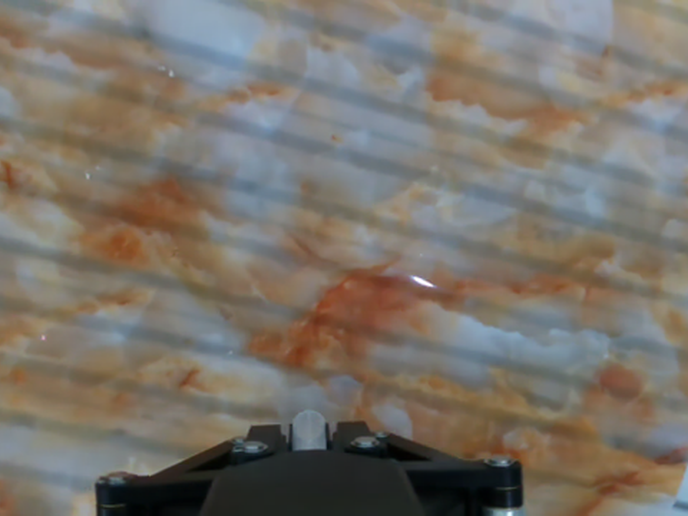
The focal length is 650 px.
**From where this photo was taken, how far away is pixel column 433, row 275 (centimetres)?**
48.8 centimetres.

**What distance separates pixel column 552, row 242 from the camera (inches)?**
19.6 inches.

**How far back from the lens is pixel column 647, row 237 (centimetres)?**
50.8 centimetres.

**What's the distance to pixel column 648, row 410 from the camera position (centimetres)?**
52.6 centimetres.

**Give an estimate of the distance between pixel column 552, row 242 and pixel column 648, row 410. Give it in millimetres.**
160 millimetres.

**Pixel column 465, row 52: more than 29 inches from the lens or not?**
No.

